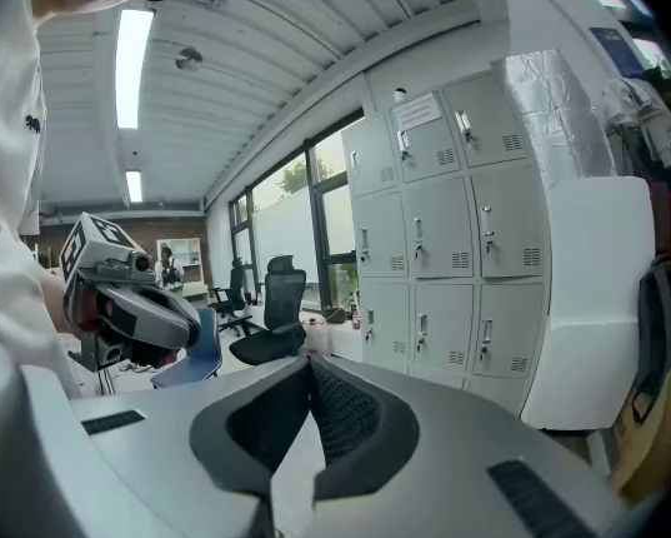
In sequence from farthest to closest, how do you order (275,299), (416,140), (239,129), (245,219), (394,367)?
(245,219)
(239,129)
(275,299)
(394,367)
(416,140)

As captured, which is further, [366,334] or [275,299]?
[275,299]

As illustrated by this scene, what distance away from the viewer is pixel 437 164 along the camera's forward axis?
29.47 inches

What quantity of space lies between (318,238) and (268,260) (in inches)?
53.54

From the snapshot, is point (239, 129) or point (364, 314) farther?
point (239, 129)

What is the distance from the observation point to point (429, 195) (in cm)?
79.8

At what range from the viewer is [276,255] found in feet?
9.701

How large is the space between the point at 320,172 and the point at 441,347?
221.0 cm

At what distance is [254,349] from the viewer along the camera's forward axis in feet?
4.295

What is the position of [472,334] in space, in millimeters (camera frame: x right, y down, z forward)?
(617, 288, 737)

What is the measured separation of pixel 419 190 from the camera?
82.3 cm

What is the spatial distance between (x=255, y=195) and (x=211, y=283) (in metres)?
2.584

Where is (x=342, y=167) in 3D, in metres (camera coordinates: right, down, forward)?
(0.104, -1.156, 2.000)

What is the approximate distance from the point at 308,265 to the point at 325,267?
35.7 centimetres

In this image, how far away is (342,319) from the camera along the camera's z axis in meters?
2.002

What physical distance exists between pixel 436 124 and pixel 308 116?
1.668 metres

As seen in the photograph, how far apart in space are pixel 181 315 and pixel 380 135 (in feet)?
3.724

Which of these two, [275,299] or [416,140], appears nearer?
[416,140]

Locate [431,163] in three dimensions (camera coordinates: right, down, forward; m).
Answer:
(0.449, -0.476, 0.764)

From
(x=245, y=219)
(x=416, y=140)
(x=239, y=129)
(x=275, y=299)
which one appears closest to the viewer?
(x=416, y=140)

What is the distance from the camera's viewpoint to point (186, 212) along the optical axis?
11.871ft

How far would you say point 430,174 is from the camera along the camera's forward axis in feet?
2.553

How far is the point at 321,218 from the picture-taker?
86.61 inches
